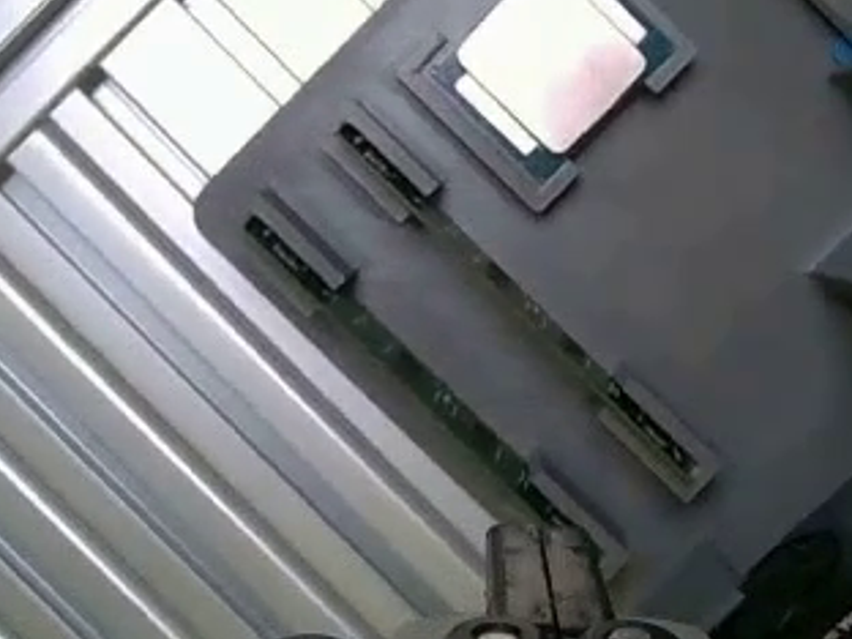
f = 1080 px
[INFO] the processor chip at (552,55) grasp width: 42mm
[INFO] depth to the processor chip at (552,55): 299mm
